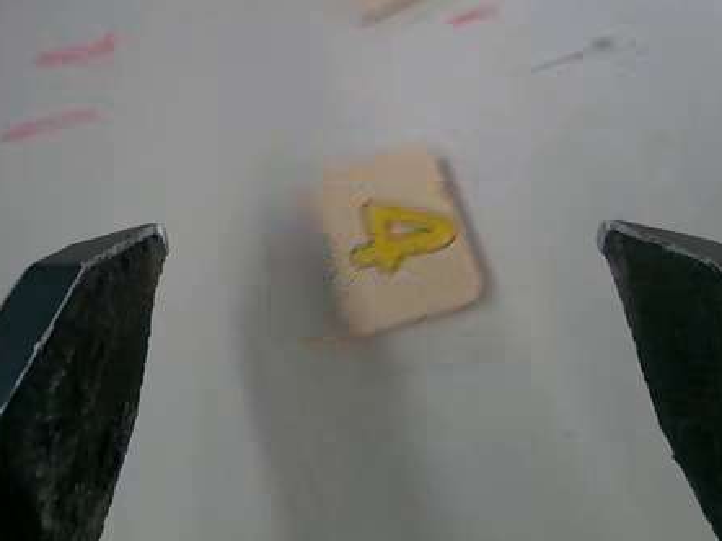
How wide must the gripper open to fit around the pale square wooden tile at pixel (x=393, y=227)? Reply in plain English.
The real width of the pale square wooden tile at pixel (x=393, y=227) is roughly 2.8 cm.

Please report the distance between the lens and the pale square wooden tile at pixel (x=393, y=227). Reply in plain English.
The distance between the lens and the pale square wooden tile at pixel (x=393, y=227) is 12.7 cm.

